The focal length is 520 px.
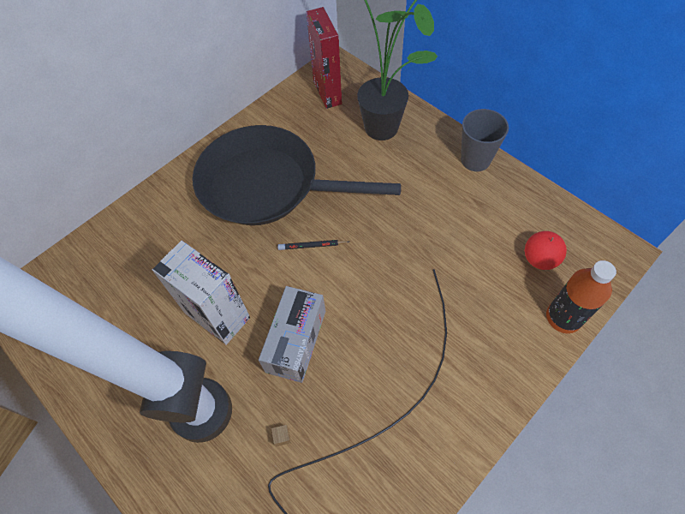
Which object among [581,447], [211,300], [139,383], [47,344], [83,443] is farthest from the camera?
[581,447]

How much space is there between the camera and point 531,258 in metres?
0.91

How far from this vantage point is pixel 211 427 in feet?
2.60

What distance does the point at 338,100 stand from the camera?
44.94 inches

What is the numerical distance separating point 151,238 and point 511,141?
997mm

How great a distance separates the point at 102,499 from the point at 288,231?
0.99 m

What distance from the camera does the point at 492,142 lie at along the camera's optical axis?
37.79 inches

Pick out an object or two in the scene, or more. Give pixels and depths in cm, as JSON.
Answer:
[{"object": "box", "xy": [293, 334], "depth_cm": 82.3}, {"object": "marker", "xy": [311, 244], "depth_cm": 97.1}, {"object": "pan", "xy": [264, 176], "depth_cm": 106.1}]

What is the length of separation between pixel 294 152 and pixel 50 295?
26.00 inches

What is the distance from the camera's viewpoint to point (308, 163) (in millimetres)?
1040

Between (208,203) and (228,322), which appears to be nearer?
(228,322)

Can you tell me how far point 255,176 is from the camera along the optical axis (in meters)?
1.06

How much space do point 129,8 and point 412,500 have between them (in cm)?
86.8

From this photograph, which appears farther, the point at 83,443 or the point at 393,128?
the point at 393,128

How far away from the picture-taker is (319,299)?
0.85 meters

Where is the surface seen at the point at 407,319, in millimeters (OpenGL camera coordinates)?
(112, -107, -903)

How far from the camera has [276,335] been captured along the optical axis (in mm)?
824

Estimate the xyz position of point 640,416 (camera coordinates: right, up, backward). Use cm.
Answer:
(84.3, -45.1, -148.0)
